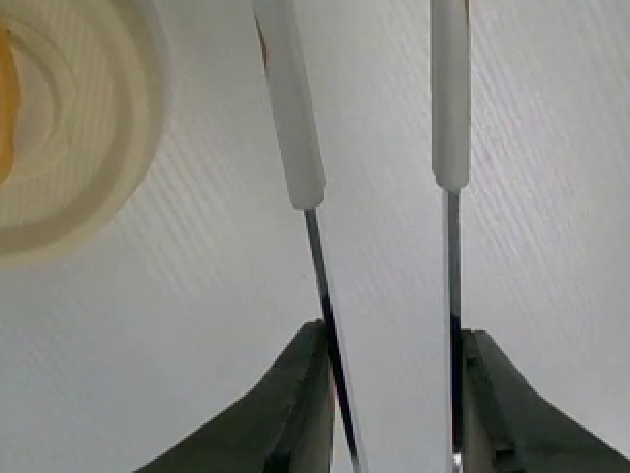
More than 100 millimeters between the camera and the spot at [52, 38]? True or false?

true

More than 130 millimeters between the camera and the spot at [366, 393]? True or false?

true

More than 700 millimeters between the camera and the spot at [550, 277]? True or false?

false

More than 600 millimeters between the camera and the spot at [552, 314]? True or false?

false

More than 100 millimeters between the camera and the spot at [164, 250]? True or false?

true

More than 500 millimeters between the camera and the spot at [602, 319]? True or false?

false

